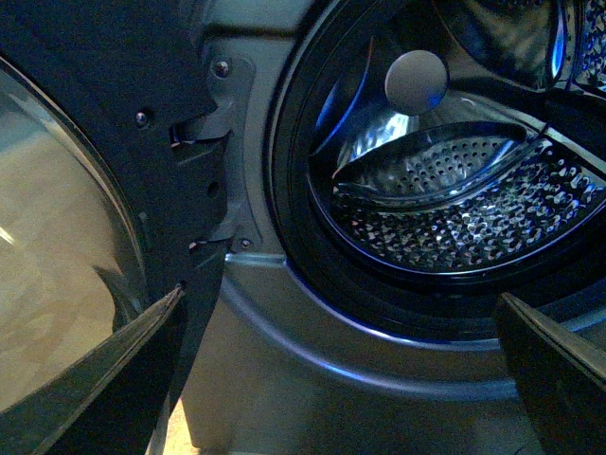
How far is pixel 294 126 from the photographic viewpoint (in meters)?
0.280

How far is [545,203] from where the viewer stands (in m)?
0.626

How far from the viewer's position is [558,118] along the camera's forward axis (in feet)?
2.090

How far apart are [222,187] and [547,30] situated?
0.637 m

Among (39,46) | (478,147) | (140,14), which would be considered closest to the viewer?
(39,46)

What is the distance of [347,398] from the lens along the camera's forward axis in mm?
439

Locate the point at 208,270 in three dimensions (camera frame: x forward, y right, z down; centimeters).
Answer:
(30.1, -7.5, 3.0)

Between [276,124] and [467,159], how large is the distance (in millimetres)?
591

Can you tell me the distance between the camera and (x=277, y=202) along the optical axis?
0.315 m

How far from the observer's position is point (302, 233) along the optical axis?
336 millimetres

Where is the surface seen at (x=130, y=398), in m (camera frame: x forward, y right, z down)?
(0.073, -0.033, 0.032)

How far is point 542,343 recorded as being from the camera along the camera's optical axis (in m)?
0.080

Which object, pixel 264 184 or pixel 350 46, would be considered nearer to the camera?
pixel 350 46

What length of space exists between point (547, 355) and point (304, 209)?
254mm

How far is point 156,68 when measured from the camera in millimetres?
200

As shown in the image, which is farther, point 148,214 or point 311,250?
point 311,250

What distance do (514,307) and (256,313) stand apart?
1.015 ft

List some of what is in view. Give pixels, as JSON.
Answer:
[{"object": "glass door", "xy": [66, 266]}]
